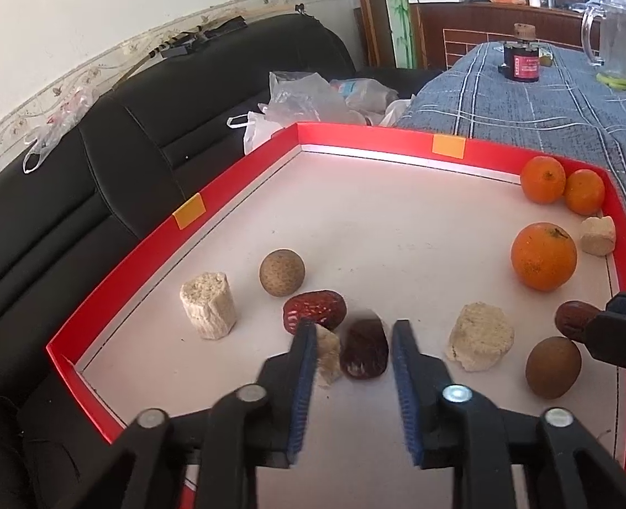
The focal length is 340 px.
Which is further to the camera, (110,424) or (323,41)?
(323,41)

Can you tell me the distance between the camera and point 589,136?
24.3cm

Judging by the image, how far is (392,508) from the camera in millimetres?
92

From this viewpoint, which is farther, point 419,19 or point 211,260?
point 419,19

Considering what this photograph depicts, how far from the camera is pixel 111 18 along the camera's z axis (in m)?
0.78

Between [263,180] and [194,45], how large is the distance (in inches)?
37.58

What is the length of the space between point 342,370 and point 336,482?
0.05 meters

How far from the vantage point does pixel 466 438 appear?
2.38 inches

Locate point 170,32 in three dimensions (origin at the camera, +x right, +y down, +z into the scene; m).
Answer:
(-0.530, -0.764, 0.939)

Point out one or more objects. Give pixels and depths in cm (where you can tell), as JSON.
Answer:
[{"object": "small pale chunk", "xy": [327, 358]}, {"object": "brown round fruit", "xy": [553, 367], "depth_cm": 9.9}, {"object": "dark red date", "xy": [364, 349], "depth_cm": 12.4}, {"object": "red tray", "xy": [180, 220], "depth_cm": 20.6}]

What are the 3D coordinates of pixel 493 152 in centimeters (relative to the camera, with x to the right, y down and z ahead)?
(12.9, -7.4, 21.3)

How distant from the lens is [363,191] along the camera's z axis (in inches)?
9.23

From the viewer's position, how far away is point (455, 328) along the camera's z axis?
126 mm

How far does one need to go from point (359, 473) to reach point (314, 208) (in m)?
0.17

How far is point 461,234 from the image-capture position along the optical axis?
0.608 feet

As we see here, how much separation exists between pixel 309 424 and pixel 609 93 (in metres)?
0.57

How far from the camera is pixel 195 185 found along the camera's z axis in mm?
897
